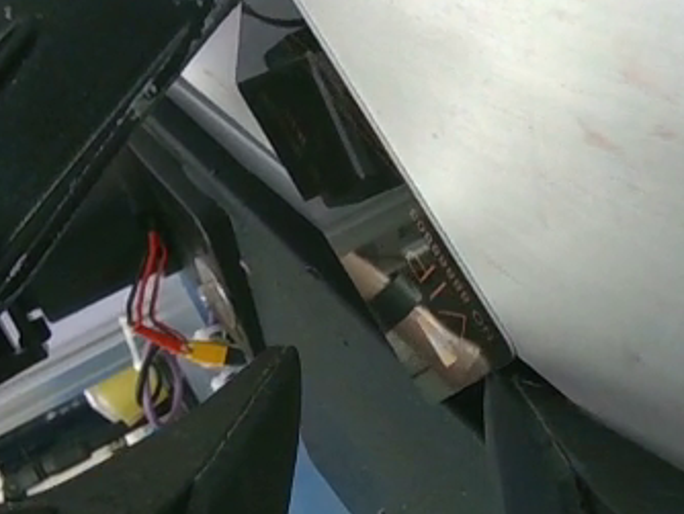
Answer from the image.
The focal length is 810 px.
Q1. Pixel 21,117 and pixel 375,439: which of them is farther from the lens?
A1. pixel 375,439

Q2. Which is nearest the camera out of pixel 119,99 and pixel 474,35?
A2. pixel 474,35

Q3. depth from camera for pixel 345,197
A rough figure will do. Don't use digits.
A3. fifteen centimetres

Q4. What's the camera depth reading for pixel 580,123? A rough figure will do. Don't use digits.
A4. nine centimetres

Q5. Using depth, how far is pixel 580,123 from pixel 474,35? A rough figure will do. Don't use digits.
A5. two centimetres

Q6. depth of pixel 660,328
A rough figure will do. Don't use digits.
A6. nine centimetres

